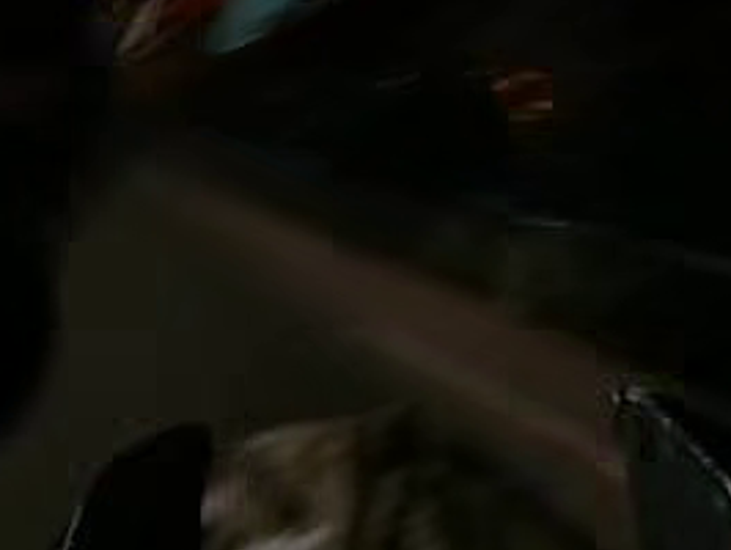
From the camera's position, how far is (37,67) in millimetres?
243

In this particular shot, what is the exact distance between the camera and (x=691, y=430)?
0.347ft

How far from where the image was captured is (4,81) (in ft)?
0.78

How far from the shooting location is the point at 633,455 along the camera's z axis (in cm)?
11.3
